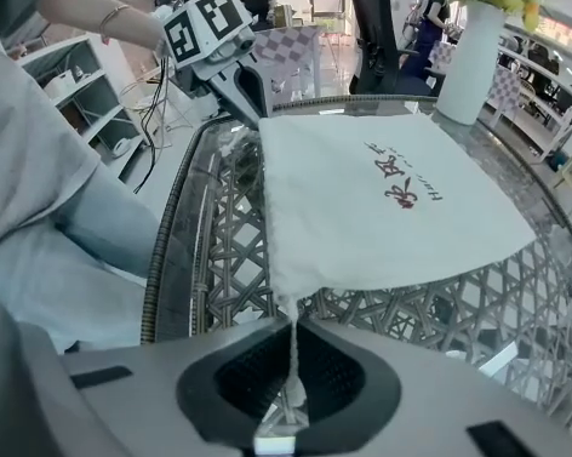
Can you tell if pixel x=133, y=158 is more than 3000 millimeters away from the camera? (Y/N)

N.

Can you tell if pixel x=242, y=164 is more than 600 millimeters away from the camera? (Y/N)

N.

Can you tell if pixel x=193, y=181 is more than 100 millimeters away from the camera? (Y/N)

Y.

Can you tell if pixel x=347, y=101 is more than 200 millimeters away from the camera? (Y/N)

Y.

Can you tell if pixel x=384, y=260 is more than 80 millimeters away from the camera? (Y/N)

Y.

